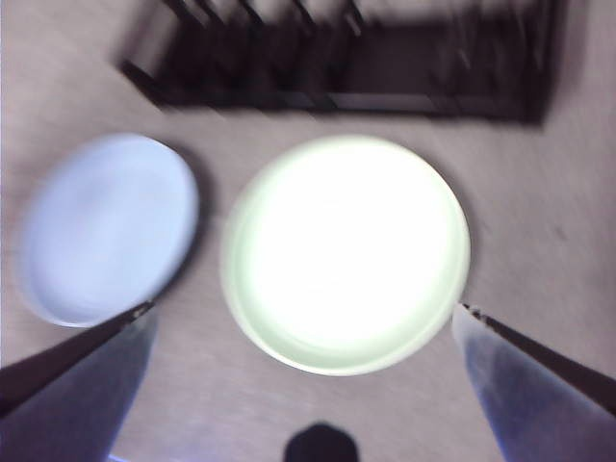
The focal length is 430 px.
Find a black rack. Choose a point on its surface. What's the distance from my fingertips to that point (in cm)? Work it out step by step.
Where the fingertips would meet: pixel (315, 313), depth ≈ 13.4 cm
Black rack: pixel (475, 63), depth ≈ 39.6 cm
Forward = object depth - fingertip depth = 39.6 - 13.4 = 26.2 cm
Right of the fingertips ≈ 14.6 cm
Down from the fingertips ≈ -17.7 cm
Straight-line distance = sqrt(forward^2 + right^2 + down^2) = sqrt(26.2^2 + 14.6^2 + (-17.7)^2) = 34.8 cm
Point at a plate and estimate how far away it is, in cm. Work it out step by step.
Pixel: (345, 257)
Edge pixels: (256, 344), (432, 168)
Apparent size = sqrt((432 - 256)^2 + (344 - 168)^2) = 249 px
Real size ≈ 20.8 cm
Distance = focal length * real size / apparent size = 430 * 20.8 / 249 = 35.9 cm
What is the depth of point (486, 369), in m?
0.113
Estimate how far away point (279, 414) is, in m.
0.345
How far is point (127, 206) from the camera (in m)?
0.459
